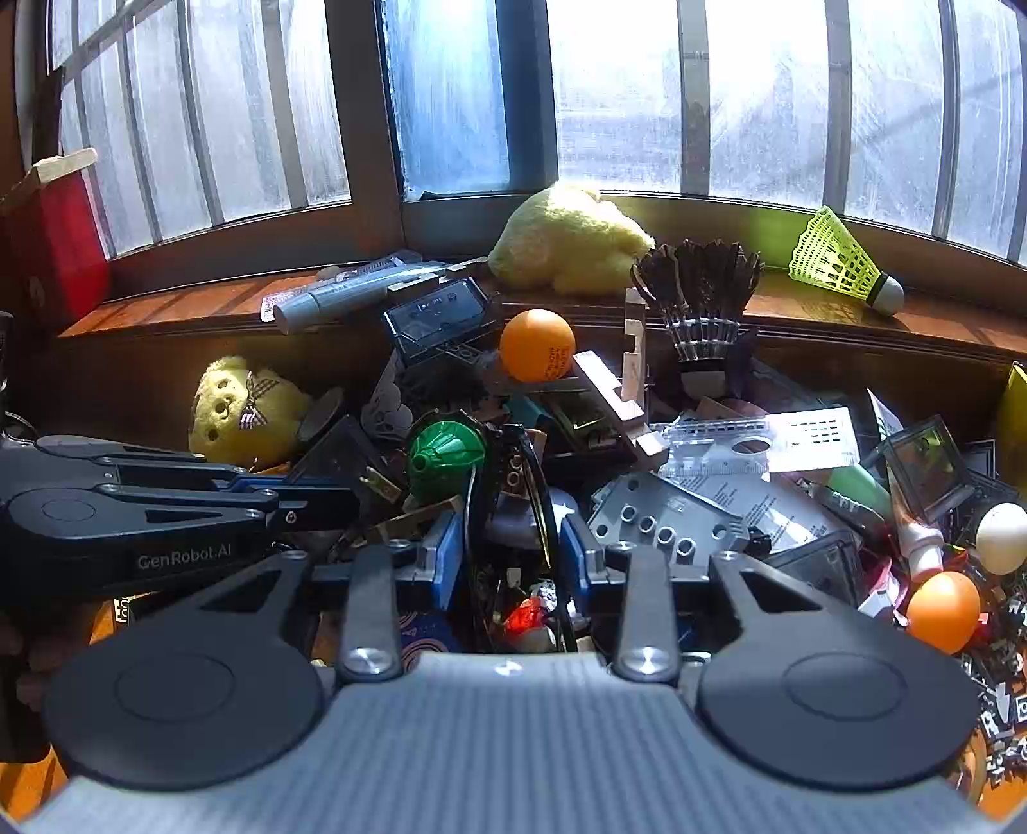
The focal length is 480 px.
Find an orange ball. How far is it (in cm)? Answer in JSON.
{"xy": [536, 346], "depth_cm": 24.3}
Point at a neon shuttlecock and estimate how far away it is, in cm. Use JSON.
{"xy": [842, 262], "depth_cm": 25.1}
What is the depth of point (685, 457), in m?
0.215
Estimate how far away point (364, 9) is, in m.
0.251
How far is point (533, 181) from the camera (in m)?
0.336
